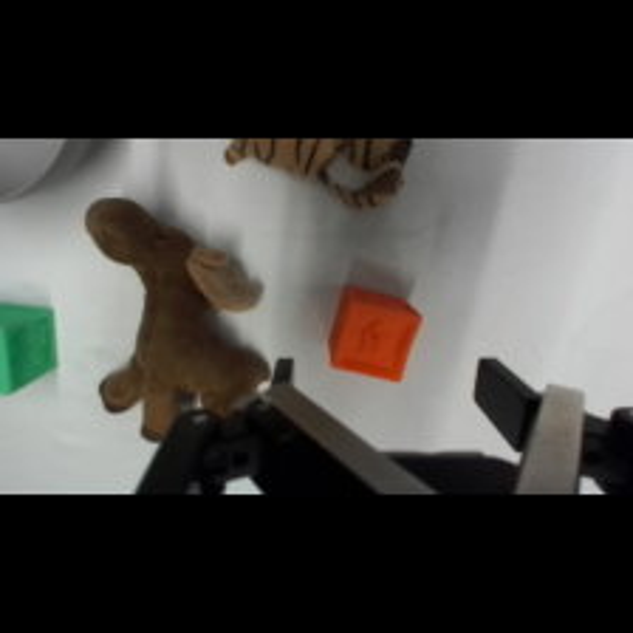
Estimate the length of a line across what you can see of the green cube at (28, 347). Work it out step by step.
Actual span: about 5.8 cm
Endpoints: (28, 309), (28, 382)
Apparent span = 382 - 309 = 73 px
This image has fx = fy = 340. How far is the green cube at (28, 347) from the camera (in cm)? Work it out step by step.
Depth = focal length * actual span / apparent span = 340 * 5.8 / 73 = 27.0 cm
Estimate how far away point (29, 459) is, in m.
0.326
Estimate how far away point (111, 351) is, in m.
0.298
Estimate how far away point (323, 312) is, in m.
0.290
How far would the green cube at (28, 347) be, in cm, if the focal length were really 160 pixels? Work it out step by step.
Depth = focal length * actual span / apparent span = 160 * 5.8 / 73 = 12.7 cm
